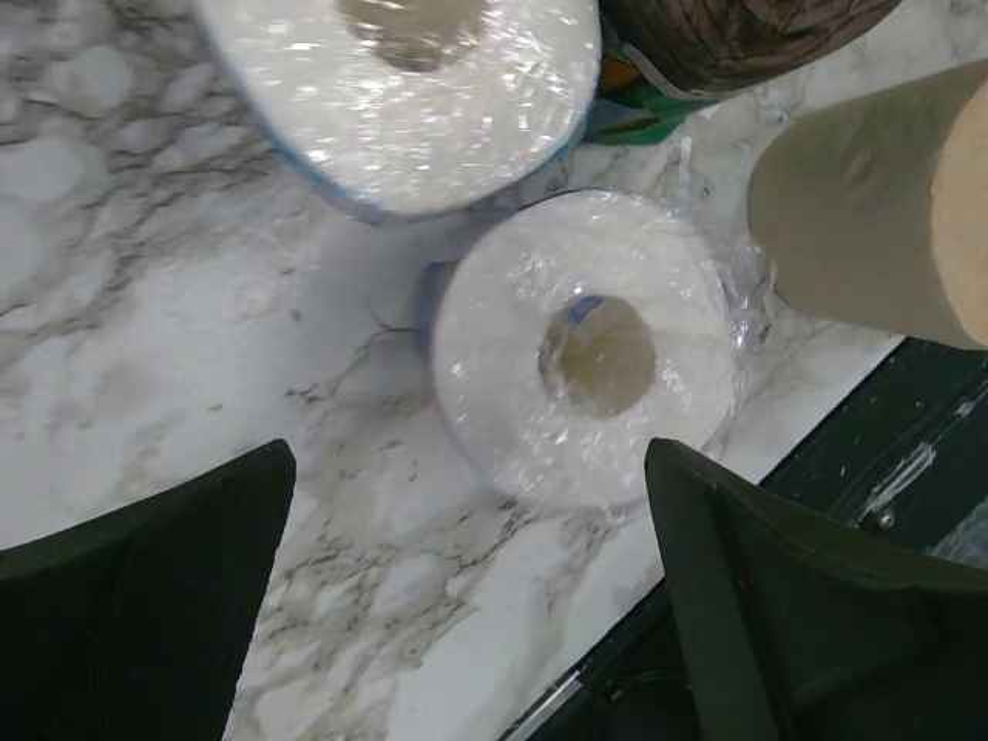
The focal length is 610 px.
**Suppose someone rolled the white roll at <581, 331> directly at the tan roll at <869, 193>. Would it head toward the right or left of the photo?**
right

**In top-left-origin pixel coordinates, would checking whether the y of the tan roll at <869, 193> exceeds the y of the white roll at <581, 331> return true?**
no

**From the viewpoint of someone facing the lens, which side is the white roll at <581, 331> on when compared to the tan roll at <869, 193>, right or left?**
right

